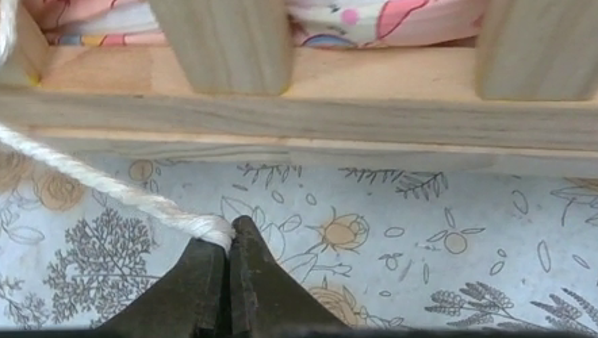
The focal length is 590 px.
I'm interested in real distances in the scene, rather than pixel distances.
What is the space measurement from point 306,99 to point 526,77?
0.052 m

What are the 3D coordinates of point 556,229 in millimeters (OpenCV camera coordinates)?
(107, 25, 258)

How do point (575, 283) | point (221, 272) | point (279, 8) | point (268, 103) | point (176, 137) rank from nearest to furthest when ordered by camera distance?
point (221, 272) → point (279, 8) → point (268, 103) → point (176, 137) → point (575, 283)

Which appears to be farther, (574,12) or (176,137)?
(176,137)

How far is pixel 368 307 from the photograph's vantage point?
25.2cm

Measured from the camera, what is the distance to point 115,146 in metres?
0.184

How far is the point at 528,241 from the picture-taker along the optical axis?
0.844ft

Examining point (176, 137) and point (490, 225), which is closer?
point (176, 137)

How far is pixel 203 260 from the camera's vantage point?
4.29 inches

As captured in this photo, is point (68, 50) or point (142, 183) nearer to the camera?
point (68, 50)

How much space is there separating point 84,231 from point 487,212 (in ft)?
0.612

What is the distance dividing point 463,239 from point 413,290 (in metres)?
0.031

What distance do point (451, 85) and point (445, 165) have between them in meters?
0.034

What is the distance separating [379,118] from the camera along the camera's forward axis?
0.518 feet

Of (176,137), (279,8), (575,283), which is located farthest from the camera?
(575,283)

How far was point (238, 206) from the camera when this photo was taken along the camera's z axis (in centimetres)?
27.5

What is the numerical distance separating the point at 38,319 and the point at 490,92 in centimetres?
22.3

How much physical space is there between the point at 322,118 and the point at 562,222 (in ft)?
0.483

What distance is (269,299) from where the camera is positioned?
0.090m

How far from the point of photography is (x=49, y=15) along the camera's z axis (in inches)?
6.28

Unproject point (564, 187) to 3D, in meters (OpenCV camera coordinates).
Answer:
(0.113, 0.008, 0.266)

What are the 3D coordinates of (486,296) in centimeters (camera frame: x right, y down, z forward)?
(7.5, 5.2, 25.0)

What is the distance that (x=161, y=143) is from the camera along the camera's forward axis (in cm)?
18.1
